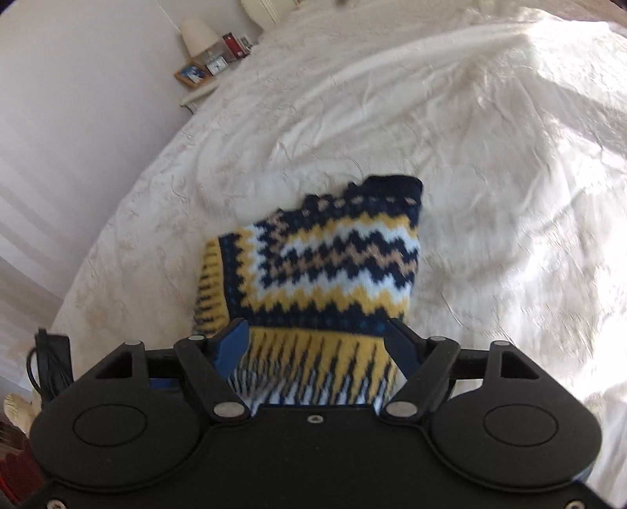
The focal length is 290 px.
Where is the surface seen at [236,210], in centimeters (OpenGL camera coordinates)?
(-11.1, 6.9, -38.4)

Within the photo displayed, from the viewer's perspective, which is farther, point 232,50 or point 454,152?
point 232,50

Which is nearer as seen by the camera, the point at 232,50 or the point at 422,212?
the point at 422,212

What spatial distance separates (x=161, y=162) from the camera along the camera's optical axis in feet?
2.076

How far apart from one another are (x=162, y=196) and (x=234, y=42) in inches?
48.94

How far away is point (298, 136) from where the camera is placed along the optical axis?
16.69 inches

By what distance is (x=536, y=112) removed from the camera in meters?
0.253

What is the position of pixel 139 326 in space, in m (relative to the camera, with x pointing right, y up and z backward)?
(-0.257, -0.095, -0.358)

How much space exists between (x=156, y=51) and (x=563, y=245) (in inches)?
74.29

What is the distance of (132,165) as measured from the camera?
3.909ft

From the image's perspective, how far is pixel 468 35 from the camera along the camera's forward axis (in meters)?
0.409

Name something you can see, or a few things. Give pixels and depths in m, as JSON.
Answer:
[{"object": "nightstand", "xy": [202, 91], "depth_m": 1.295}]

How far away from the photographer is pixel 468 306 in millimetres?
205

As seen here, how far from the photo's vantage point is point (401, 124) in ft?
1.132

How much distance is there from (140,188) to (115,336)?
1.265 feet

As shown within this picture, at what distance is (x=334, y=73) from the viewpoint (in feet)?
1.694

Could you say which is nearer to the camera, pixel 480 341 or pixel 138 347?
pixel 138 347

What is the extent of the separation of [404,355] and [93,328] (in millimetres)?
542
